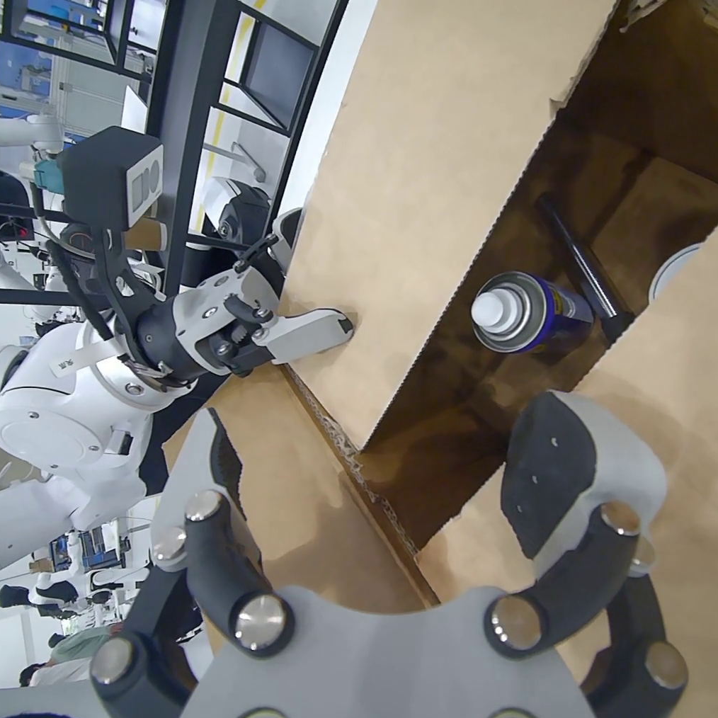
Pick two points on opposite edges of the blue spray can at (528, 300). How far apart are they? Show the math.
Real size ≈ 3.8 cm
Endpoints: (523, 273), (538, 346)
Size in pixels = √((538 - 523)² + (346 - 273)²) = 75 px
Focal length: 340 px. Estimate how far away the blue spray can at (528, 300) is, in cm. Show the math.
Distance from the camera = focal length × real size / size in pixels = 340 × 3.8 / 75 = 17.2 cm
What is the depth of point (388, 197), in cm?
15.7
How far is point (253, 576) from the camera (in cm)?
6.6
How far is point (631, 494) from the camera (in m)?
0.076
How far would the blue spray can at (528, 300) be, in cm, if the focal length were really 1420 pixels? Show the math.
Distance from the camera = focal length × real size / size in pixels = 1420 × 3.8 / 75 = 71.9 cm
